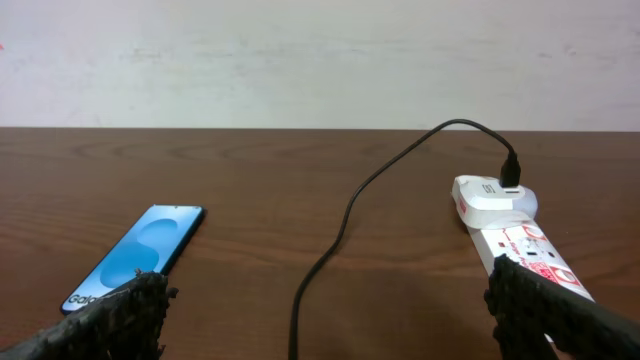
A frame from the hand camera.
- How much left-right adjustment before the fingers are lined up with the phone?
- My estimate is 0.180 m to the left.
